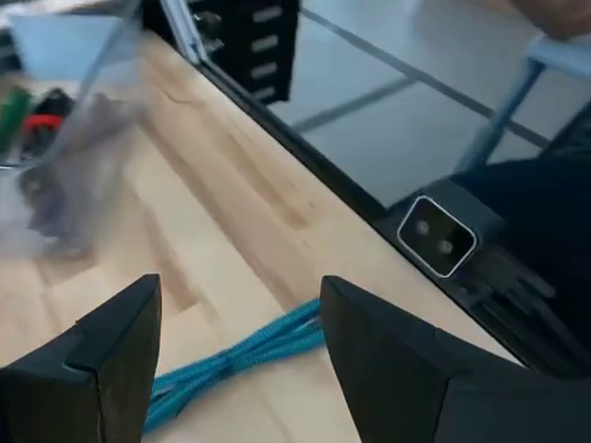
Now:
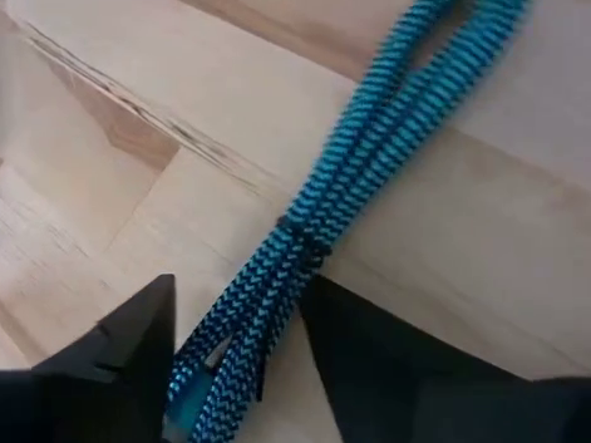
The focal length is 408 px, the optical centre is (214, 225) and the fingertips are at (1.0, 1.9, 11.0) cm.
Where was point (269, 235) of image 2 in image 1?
[212, 355]
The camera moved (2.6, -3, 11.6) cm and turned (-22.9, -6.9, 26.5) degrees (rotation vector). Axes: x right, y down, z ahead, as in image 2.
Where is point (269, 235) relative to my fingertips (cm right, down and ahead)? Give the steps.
Same point in image 1: (212, 355)
Lens distortion: small
With the camera's turn undone = (212, 355) rotated by (22.9, 6.9, -26.5) degrees = (279, 170)
Disparity in y = 170 - 235 = -65 px
Pixels from centre = 170 - 225 = -55 px
Depth = (focal length * move down - pixels from centre * move ahead) / disparity = (408 * (-3) - (-55) * 11.6) / (-65) = (-1224 - (-638)) / (-65) = -586 / (-65) = 9.0 cm
Right of the camera = (x - centre x) * depth / focal length = (269 - 214) * 9.0 / 408 = 1.2 cm
Down from the camera = (y - centre y) * depth / focal length = (235 - 225) * 9.0 / 408 = 0.2 cm
Offset = (right, down, depth) - fingertips = (1.2, 0.2, 9.0) - (1.0, 1.9, 11.0) = (0.2, -1.7, -2.0) cm
Between the fingers? no
